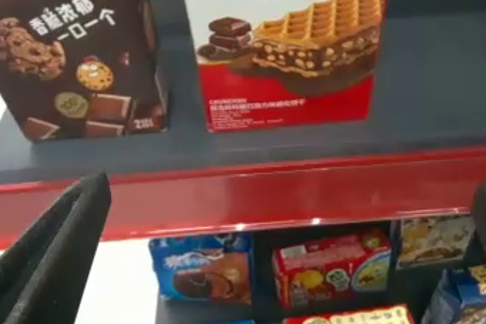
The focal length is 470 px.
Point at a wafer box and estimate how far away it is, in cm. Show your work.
Pixel: (284, 12)
Edges: (194, 44), (379, 44)
Span in pixels = 379 - 194 = 185 px
True span ~ 9.4 cm
Depth = focal length * true span / span in pixels = 470 * 9.4 / 185 = 23.9 cm
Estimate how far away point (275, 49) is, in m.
0.238
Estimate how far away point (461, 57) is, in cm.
30.3
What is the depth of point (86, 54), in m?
0.234
